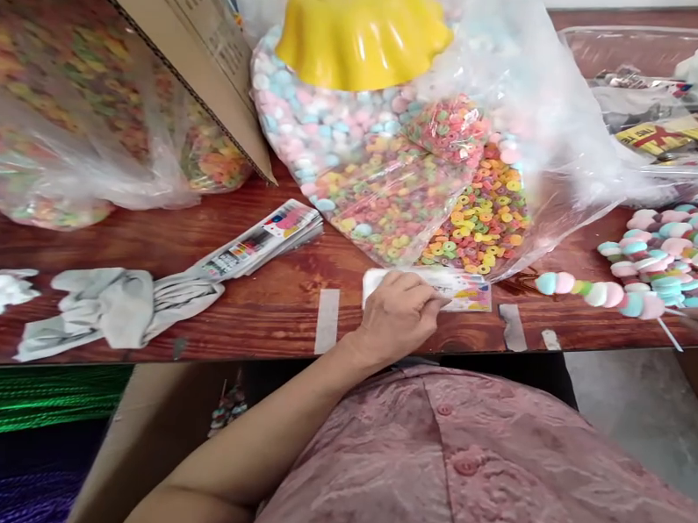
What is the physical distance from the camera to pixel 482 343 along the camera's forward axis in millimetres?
308

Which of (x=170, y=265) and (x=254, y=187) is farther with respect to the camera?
(x=254, y=187)

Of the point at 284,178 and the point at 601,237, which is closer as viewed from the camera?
the point at 601,237

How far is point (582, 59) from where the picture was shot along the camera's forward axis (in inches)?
16.02

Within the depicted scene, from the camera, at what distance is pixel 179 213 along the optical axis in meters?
0.49

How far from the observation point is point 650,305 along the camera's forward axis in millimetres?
181

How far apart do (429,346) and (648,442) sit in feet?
3.28

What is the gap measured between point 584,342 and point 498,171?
1.028 ft

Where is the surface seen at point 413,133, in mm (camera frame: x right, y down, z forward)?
(88, -232, 358)

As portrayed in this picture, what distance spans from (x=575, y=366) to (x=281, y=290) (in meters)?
0.96

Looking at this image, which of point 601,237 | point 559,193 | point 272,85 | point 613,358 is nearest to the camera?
point 559,193

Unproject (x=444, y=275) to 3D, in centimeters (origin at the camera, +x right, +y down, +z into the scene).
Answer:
(12.6, 2.5, 34.7)

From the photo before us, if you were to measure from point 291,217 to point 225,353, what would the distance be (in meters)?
0.24

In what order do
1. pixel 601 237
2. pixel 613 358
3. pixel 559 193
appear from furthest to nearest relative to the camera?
pixel 613 358, pixel 601 237, pixel 559 193

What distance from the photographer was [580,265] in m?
0.32

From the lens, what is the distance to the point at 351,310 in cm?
36.2

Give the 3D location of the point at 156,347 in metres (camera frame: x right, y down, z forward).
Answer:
(-0.226, 0.137, 0.402)

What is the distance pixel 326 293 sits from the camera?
1.241ft

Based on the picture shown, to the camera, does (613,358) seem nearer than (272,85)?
No

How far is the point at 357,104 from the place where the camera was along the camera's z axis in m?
0.43

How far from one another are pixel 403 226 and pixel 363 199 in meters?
0.08

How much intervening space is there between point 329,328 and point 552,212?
0.33 metres

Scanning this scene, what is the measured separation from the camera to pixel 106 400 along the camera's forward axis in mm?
888
